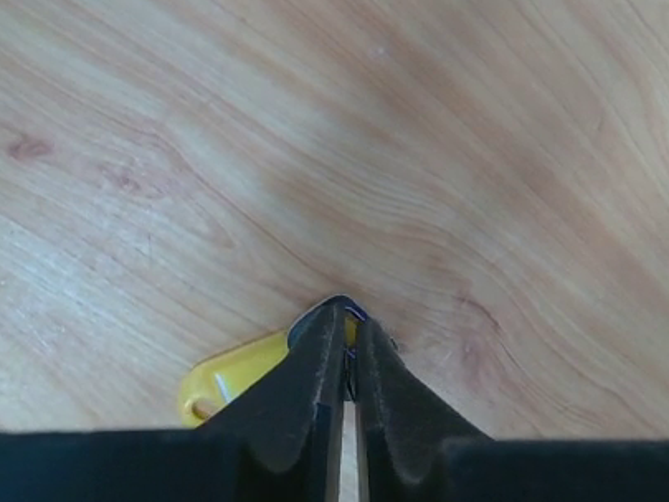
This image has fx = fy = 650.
What distance is the yellow tag seen at (227, 383) from the camera at? Round it.

16 cm.

The point at (463, 177) is how far from the camera? Round it.

16 cm.

What's the depth of the point at (491, 413) in this frame? Round it.

17 cm.

Judge whether the point at (460, 161) lies more than 37 cm away from the camera.

Nope.

is the point at (393, 194) closer than 7 cm to the camera

Nope.

What's the distance to the point at (542, 261) from the camera position? Round it.

16 cm.

